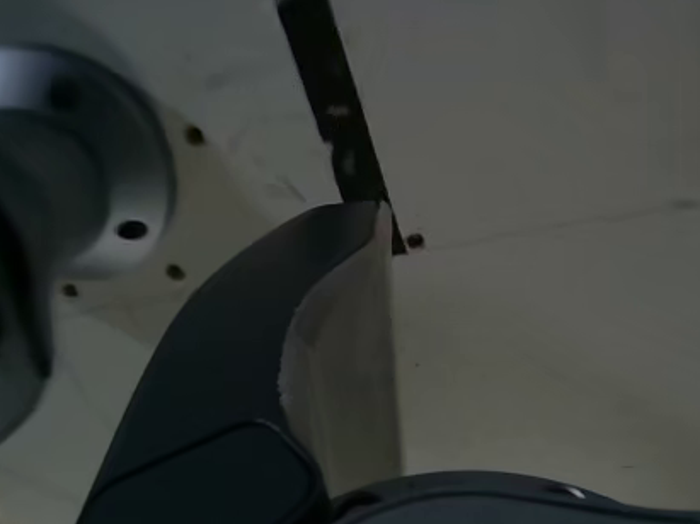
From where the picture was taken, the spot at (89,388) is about 36.8 centimetres away.
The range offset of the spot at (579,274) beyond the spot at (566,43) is 4.5 centimetres.
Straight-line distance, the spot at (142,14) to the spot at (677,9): 20.0 centimetres.
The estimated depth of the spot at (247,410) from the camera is 7.4 centimetres.
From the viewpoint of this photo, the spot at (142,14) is 26.3 centimetres away.
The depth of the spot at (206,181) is 29.5 centimetres.
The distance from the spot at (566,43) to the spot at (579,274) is 10.0 centimetres.
